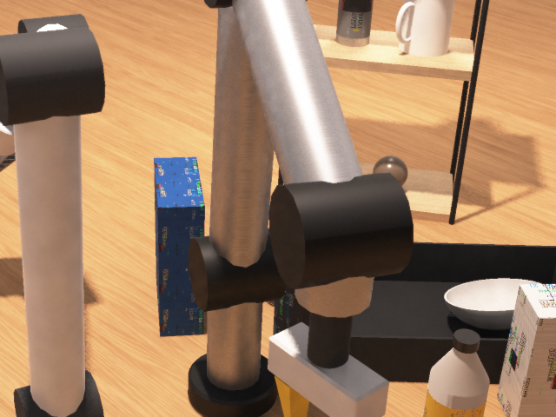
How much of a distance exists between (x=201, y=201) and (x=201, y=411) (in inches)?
11.10

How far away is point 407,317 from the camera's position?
142.7 centimetres

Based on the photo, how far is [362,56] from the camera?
63.36 inches

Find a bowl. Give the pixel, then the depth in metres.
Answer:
(486,300), 1.450 metres

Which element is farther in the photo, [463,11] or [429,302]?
[463,11]

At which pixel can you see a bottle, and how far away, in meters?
[458, 380], 1.062 meters

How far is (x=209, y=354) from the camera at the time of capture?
3.944 feet

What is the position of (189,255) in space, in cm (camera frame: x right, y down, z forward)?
(-11.2, 6.0, 117.3)

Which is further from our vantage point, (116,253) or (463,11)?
(463,11)

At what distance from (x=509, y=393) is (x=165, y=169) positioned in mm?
575

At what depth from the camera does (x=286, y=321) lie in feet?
4.151

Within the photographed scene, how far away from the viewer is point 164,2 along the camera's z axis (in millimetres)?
2873

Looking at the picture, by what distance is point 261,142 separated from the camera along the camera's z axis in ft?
3.375

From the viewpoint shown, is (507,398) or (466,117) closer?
(507,398)

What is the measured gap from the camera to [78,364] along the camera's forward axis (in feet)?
3.099

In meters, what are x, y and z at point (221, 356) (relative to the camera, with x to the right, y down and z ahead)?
(-0.073, 0.190, 1.185)

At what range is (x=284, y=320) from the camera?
1.267 m

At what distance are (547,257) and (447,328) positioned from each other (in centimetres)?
22.9

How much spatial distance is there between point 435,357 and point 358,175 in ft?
1.752
